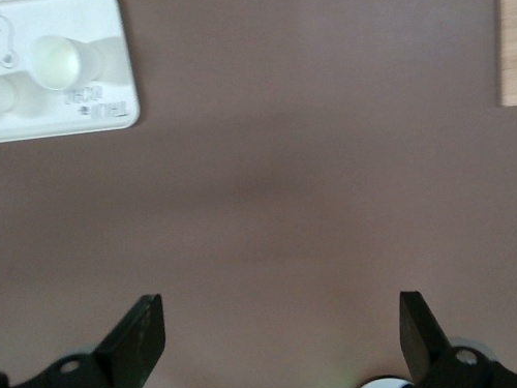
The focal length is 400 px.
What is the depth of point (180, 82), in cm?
63.4
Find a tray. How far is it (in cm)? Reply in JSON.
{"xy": [99, 117], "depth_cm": 65.4}
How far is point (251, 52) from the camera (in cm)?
61.6
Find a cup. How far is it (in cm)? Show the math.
Location: (58, 58)
Edges: (63, 89), (69, 39)
Size in the image = sqrt((69 - 63)**2 + (89 - 39)**2) = 50 px
True size ~ 7.3 cm
Depth = focal length * true size / size in the image = 400 * 7.3 / 50 = 58.4 cm
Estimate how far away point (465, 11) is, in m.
0.582
